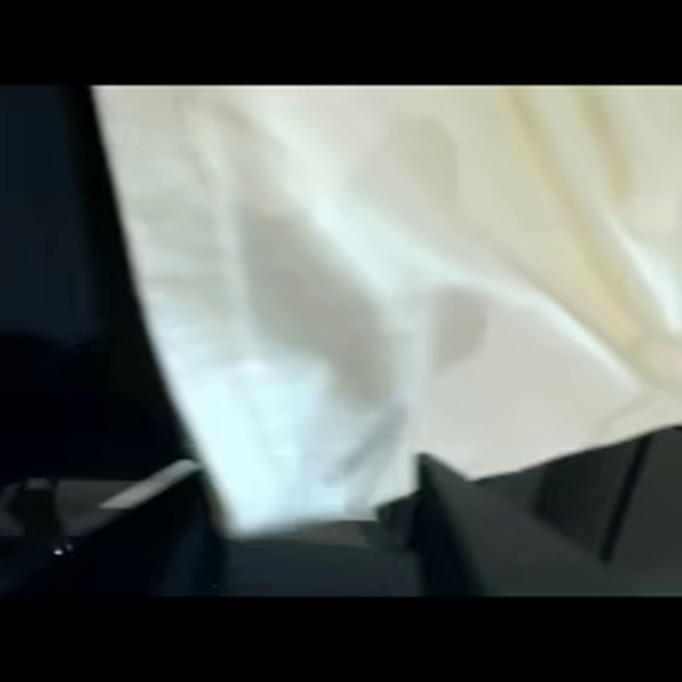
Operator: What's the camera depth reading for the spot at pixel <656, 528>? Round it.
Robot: roughly 26 cm
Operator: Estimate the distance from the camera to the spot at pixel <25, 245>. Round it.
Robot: roughly 14 cm
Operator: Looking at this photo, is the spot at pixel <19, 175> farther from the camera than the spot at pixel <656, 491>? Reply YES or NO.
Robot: NO
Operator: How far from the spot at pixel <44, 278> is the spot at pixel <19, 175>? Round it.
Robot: roughly 2 cm
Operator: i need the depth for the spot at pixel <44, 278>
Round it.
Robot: roughly 14 cm
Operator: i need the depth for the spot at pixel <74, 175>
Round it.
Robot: roughly 14 cm
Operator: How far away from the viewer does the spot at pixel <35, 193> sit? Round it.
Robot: roughly 14 cm
